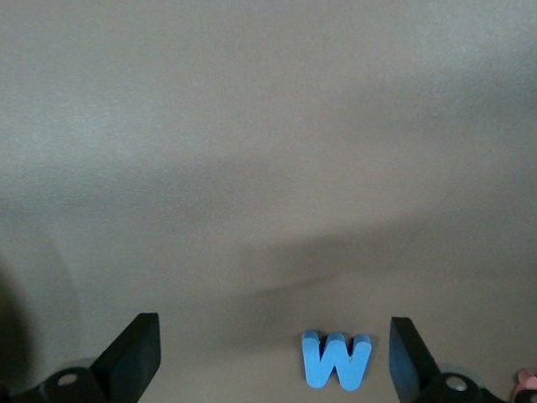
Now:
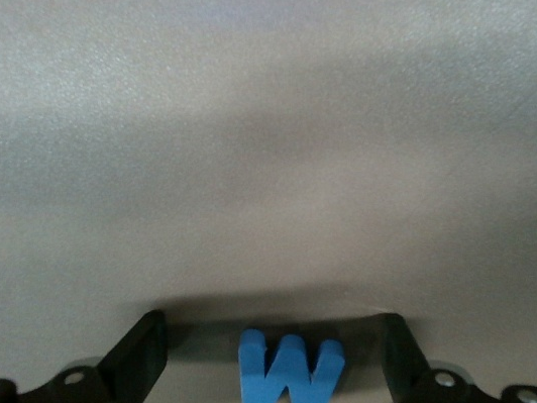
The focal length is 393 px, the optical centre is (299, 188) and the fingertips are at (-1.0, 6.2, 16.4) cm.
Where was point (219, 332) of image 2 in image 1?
[286, 331]
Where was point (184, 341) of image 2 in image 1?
[256, 337]
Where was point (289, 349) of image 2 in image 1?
[334, 341]
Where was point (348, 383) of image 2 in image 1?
[376, 361]
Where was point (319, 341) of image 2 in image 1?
[354, 334]
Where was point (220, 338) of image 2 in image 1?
[287, 335]
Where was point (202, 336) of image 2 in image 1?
[272, 334]
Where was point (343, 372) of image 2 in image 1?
[371, 355]
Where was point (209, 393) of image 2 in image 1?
[282, 372]
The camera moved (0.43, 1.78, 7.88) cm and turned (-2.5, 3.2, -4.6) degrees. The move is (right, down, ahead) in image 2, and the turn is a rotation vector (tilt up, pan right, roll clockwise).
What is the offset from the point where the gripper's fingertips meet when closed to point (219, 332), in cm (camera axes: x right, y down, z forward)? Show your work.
Match in image 1: (286, 331)
Lens distortion: small
With the camera's turn undone = (286, 331) rotated by (2.5, -3.2, 4.6) degrees = (254, 310)
Parallax in x = 254 - 219 = 35 px
Pixels from centre = 254 - 299 = -45 px
Depth = (focal length * move right - pixels from centre * move ahead) / parallax = (393 * 0.43 - (-45) * 7.88) / 35 = (168.99 - (-354.6)) / 35 = 523.59 / 35 = 15.0 cm
Right of the camera = (x - centre x) * depth / focal length = (219 - 299) * 15.0 / 393 = -3.1 cm
Down from the camera = (y - centre y) * depth / focal length = (332 - 188) * 15.0 / 393 = 5.5 cm
From the fingertips = (right, down, depth) - fingertips = (-3.1, 5.5, 15.0) - (-1.0, 6.2, 16.4) = (-2.1, -0.7, -1.4) cm
Would the fingertips close on that exact spot? maybe
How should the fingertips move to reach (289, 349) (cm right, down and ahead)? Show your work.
Match in image 1: (334, 341)
Lens distortion: small
With the camera's turn undone = (334, 341) rotated by (2.5, -3.2, 4.6) degrees = (300, 323)
Parallax in y = 323 - 349 = -26 px
Pixels from centre = 323 - 188 = 135 px
Depth = (focal length * move down - pixels from centre * move ahead) / parallax = (393 * 1.78 - 135 * 7.88) / (-26) = (699.54 - 1063.8) / (-26) = -364.26 / (-26) = 14.0 cm
Right of the camera = (x - centre x) * depth / focal length = (289 - 299) * 14.0 / 393 = -0.4 cm
Down from the camera = (y - centre y) * depth / focal length = (349 - 188) * 14.0 / 393 = 5.7 cm
From the fingertips = (right, down, depth) - fingertips = (-0.4, 5.7, 14.0) - (-1.0, 6.2, 16.4) = (0.6, -0.5, -2.4) cm
Would the fingertips close on that exact spot? maybe
